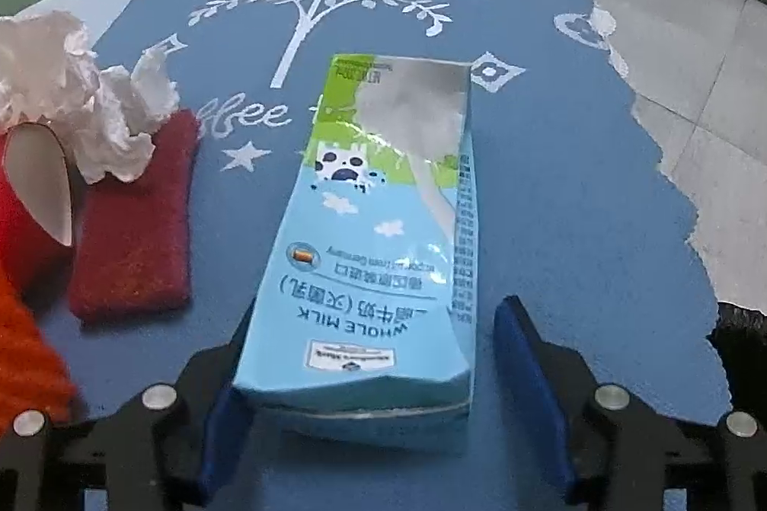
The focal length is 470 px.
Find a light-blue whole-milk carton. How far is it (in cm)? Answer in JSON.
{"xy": [376, 244], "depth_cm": 11.9}
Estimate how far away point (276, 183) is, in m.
0.17
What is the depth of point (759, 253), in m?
0.65
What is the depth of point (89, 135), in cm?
13.6
